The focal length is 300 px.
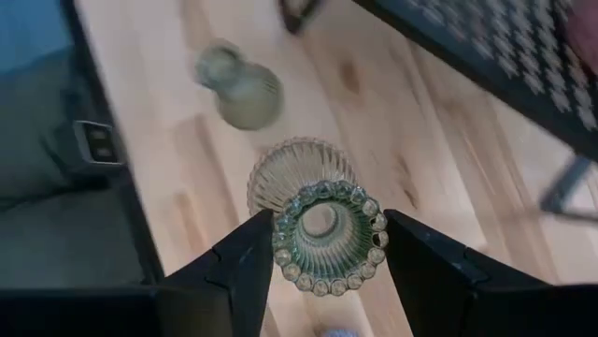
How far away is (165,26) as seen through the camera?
1.095 ft

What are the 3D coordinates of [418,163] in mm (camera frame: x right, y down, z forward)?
(110, -7, 294)

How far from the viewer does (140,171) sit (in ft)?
1.077

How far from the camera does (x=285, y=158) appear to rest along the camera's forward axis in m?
0.117

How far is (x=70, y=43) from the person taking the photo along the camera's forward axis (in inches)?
13.72

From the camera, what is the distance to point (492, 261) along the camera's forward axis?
6.8cm

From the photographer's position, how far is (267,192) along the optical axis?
11.5 centimetres

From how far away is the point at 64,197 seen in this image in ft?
1.467

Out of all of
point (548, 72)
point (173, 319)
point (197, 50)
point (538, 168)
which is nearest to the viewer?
point (173, 319)

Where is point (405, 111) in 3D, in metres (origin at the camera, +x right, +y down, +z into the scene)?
(0.100, -0.058, 0.298)

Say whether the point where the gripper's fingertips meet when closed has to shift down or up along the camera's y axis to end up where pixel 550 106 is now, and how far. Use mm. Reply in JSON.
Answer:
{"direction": "up", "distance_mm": 52}

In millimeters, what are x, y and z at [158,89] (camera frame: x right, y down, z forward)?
(-159, -89, 331)

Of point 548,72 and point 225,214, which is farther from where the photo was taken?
point 225,214

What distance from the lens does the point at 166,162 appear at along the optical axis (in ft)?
1.068

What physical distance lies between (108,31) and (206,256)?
38.1 cm

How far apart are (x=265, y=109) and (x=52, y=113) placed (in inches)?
12.73

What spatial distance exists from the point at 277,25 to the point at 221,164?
0.156m

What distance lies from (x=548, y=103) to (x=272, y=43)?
24.8 cm

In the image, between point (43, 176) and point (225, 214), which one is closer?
point (225, 214)

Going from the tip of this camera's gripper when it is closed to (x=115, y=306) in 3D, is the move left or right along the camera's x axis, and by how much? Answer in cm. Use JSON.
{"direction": "left", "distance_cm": 3.2}

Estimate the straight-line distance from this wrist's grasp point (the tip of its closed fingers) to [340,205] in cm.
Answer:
0.7

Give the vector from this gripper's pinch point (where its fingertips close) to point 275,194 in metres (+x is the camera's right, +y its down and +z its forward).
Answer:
(-0.021, -0.010, 0.006)

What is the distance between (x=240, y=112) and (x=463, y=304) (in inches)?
10.00

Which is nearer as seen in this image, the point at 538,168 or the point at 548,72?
the point at 548,72

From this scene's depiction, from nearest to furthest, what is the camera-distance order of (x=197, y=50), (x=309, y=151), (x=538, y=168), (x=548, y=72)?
1. (x=309, y=151)
2. (x=548, y=72)
3. (x=538, y=168)
4. (x=197, y=50)

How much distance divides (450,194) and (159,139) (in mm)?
304

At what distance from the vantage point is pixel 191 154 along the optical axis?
1.059 feet
